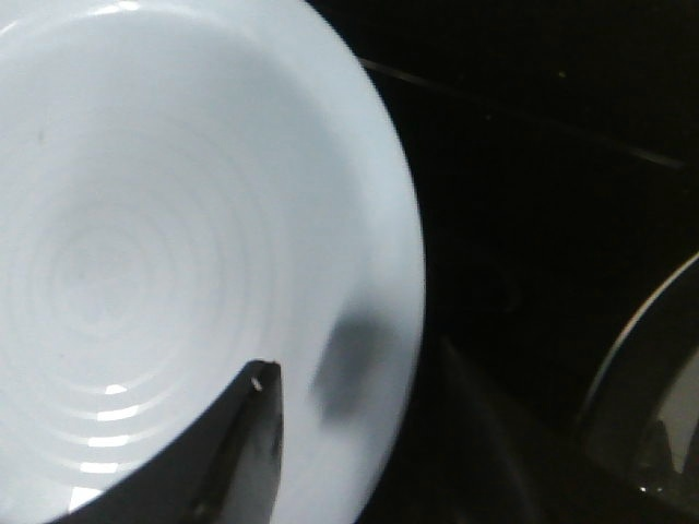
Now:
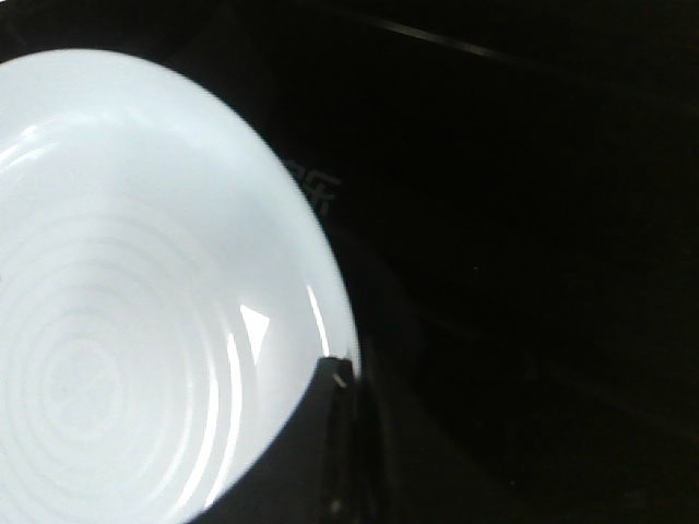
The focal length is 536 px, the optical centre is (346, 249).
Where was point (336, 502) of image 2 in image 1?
on the gripper
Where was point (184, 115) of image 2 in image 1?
out of view
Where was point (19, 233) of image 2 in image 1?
out of view
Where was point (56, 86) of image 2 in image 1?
out of view
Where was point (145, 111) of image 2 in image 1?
out of view
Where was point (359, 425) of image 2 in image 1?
on the gripper
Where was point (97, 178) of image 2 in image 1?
out of view
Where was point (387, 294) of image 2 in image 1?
out of view
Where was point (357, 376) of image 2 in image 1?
on the gripper
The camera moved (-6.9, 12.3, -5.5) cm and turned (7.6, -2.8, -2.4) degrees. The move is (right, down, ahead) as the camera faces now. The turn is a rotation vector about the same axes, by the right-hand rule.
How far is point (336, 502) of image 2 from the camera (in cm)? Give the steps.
In image 1: it moves with the camera, so can't triangulate
Estimated depth ≈ 6.6 cm
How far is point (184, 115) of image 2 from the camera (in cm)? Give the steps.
In image 1: out of view, so can't triangulate
Estimated depth ≈ 14.0 cm
